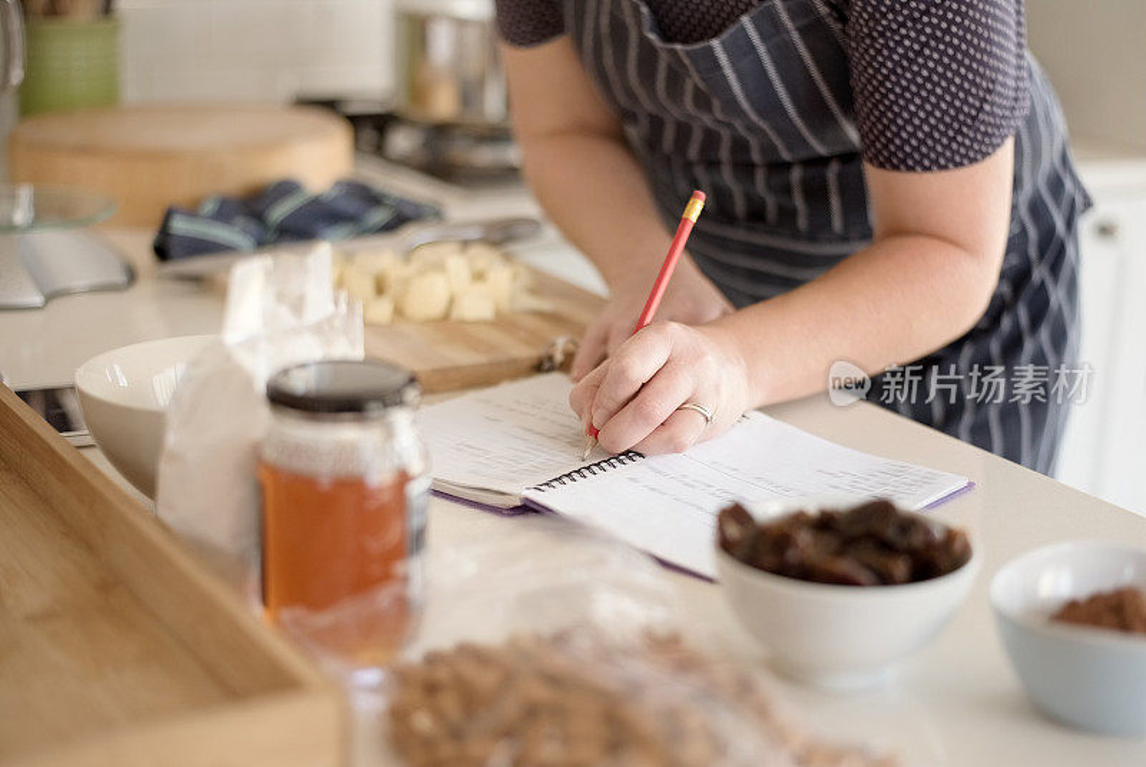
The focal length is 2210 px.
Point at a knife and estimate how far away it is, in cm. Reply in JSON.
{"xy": [374, 241], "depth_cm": 183.1}
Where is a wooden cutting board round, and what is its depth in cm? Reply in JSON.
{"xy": [181, 154], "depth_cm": 197.8}
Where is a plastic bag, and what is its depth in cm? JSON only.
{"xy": [237, 399], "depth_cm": 107.5}
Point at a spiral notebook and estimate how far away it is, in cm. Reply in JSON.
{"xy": [646, 489], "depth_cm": 126.1}
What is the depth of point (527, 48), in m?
1.700
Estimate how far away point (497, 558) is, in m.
1.055
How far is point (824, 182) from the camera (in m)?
1.596
